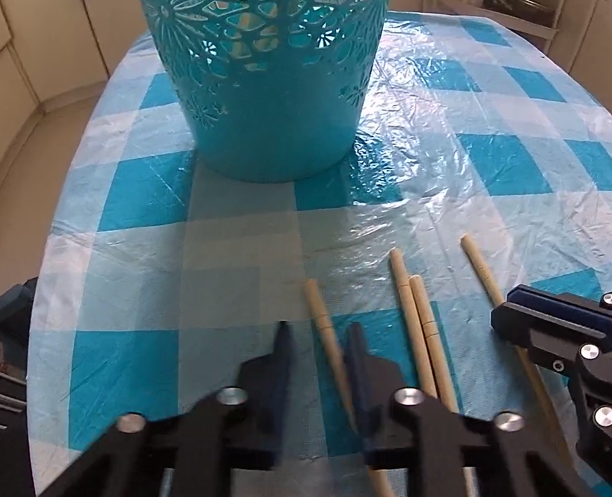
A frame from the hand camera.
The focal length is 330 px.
camera distance: pixel x=71, y=114 less than pixel x=56, y=370?

no

What's the depth to the basket seen at x=262, y=31, in centimetres?

9.8 cm

From where the camera stands, is the counter seen at x=425, y=124 or pixel x=397, y=17 closer?

the counter seen at x=425, y=124

